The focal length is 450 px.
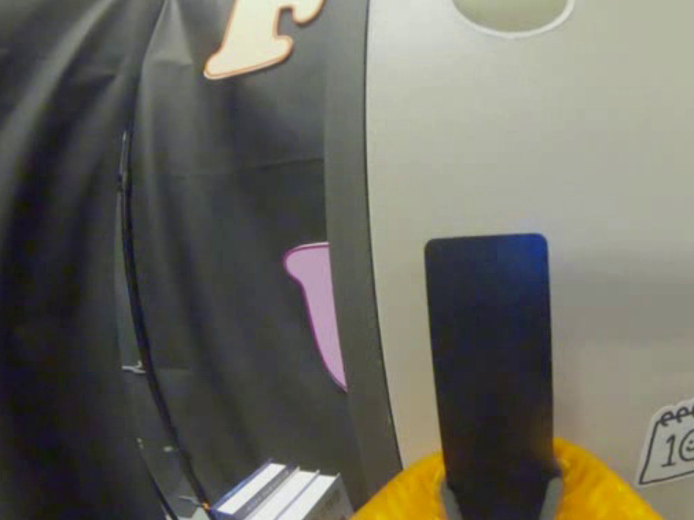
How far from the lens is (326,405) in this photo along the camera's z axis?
528 mm

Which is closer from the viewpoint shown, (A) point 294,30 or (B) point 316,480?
(B) point 316,480

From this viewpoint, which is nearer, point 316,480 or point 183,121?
point 316,480

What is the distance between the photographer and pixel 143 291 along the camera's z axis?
0.60 m

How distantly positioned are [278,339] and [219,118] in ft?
1.05

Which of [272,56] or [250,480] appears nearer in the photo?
[250,480]

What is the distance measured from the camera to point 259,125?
1.703ft

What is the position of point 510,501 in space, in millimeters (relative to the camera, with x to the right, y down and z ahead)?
(36, 72, 94)

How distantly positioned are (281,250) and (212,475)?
41.6 centimetres

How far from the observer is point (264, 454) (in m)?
0.57

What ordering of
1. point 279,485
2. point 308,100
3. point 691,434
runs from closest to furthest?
point 691,434 → point 279,485 → point 308,100

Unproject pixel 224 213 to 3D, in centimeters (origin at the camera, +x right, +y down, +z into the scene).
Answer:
(-15.5, -6.4, 54.6)

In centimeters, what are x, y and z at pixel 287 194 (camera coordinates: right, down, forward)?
(-7.1, -8.4, 51.2)

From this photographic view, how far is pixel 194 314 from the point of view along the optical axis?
1.889 ft

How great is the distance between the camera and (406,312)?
0.12m

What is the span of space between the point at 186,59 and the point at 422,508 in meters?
0.67

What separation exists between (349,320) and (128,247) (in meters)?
0.58

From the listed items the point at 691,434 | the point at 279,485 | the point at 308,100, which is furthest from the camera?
the point at 308,100

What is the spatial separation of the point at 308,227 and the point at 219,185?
141mm

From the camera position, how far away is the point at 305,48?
0.49 meters

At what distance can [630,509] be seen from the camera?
0.07 metres

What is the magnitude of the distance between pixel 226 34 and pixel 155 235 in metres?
0.32

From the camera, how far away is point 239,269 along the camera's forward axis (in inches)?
21.45
